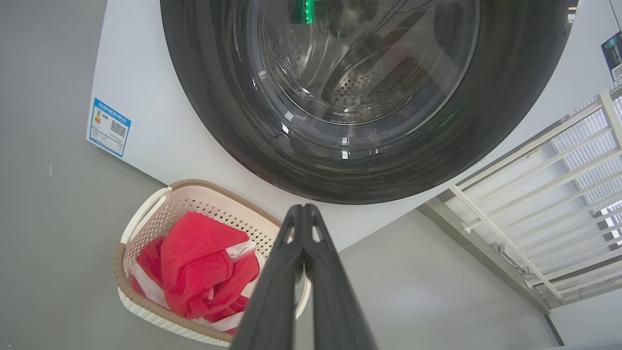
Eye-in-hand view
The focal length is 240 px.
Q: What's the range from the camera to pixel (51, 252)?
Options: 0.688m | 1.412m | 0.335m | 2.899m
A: 0.335m
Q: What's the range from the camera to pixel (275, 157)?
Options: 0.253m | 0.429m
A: 0.429m
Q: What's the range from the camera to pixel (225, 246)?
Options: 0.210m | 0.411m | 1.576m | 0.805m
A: 0.411m
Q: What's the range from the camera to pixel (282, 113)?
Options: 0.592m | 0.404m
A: 0.404m
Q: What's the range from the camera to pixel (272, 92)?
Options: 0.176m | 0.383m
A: 0.383m
